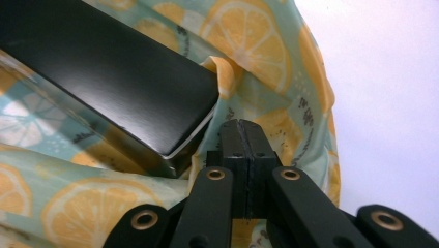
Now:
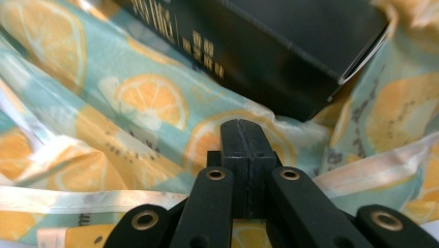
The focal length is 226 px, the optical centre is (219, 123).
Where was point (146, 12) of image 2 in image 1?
[32, 87]
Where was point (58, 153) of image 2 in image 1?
out of view
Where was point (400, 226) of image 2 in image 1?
on the gripper
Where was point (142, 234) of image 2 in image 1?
on the gripper
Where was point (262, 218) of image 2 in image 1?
on the gripper
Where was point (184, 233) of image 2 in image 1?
on the gripper
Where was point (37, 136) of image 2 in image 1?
out of view
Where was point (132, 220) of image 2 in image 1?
on the gripper
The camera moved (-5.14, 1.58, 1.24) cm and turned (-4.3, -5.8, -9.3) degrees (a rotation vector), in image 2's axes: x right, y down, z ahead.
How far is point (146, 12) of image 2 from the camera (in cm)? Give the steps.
In image 1: (32, 87)
Lens distortion: small
With the camera's turn undone = (32, 87) rotated by (4.3, 5.8, 9.3) degrees = (73, 46)
Parallax in x = 73 - 146 = -73 px
Pixels from centre = 73 - 219 = -146 px
Depth = (focal length × move right - pixels from centre × move ahead) / parallax = (226 × (-5.14) - (-146) × 1.24) / (-73) = (-1161.64 - (-181.04)) / (-73) = -980.6 / (-73) = 13.4 cm
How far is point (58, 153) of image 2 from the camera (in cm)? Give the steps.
In image 1: out of view, so can't triangulate
Depth ≈ 8.9 cm
